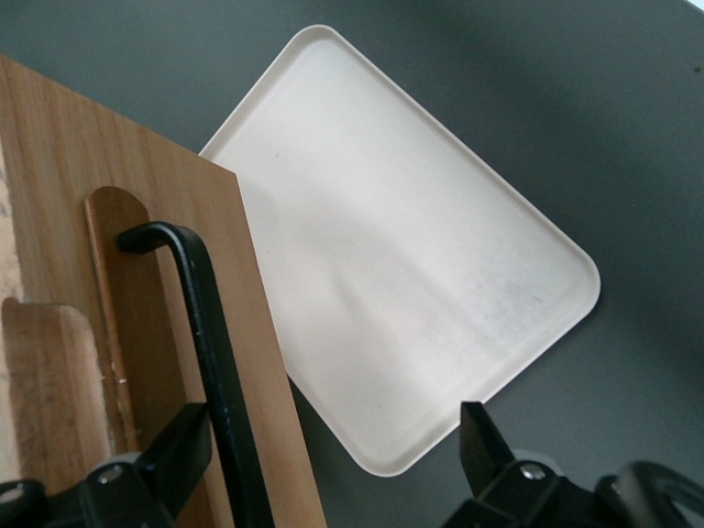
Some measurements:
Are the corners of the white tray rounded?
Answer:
Yes, the white tray has rounded corners.
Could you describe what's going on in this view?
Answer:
A white tray with a raised rim and nothing on it lies on a dark grey surface. On the left is a wooden object with a black bar-shaped handle and recessed areas cut into the wood. Black gripper parts with visible screws reach in along the bottom edge.
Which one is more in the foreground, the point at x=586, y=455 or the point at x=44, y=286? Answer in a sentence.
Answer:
Of the point at x=44, y=286 and the point at x=586, y=455, the one nearer the lens is the point at x=44, y=286.
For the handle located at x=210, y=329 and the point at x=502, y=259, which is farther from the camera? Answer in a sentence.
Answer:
Between the handle located at x=210, y=329 and the point at x=502, y=259, the one lying at greater depth is the point at x=502, y=259.
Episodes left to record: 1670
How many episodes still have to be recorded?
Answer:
1670 episodes
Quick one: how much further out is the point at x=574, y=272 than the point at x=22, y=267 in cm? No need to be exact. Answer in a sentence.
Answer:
The depth of the point at x=574, y=272 exceeds that of the point at x=22, y=267 by 22 centimeters.
